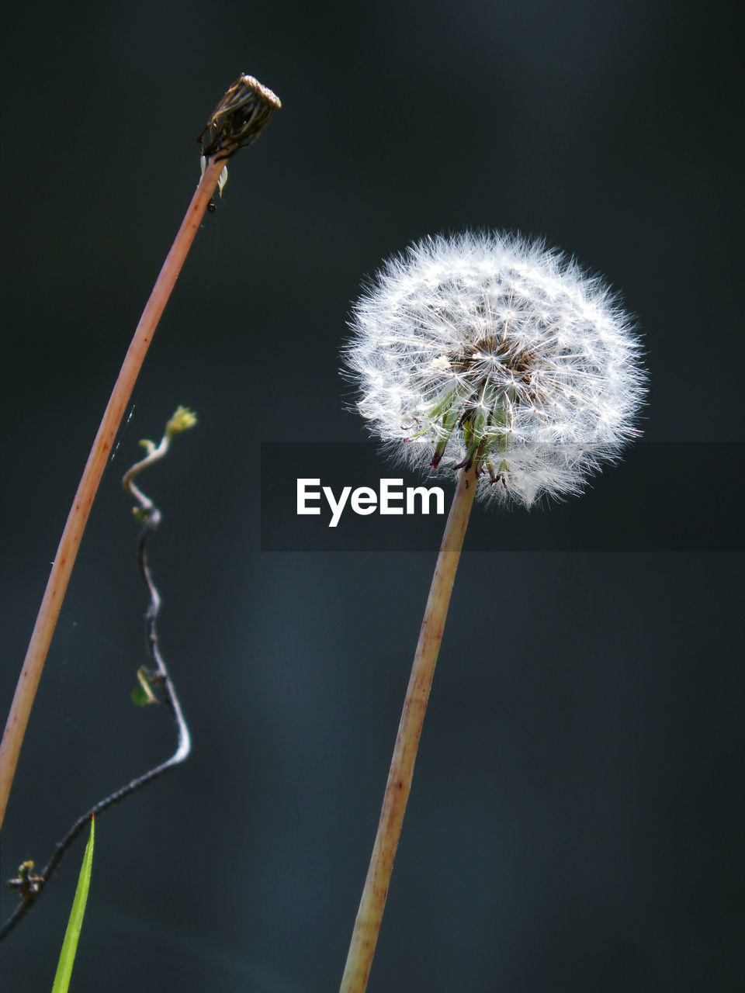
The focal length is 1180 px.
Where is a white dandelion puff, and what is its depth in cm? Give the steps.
Position in the image: (496, 364)
Edge pixels: (355, 304), (639, 432)
Apparent size = sqrt((639 - 355)^2 + (432 - 304)^2) = 312 px
Physical size: about 4.5 cm
Depth = focal length * physical size / apparent size = 1180 * 4.5 / 312 = 17.0 cm
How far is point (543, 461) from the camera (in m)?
0.167
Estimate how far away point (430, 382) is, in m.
0.172
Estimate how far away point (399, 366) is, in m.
0.177
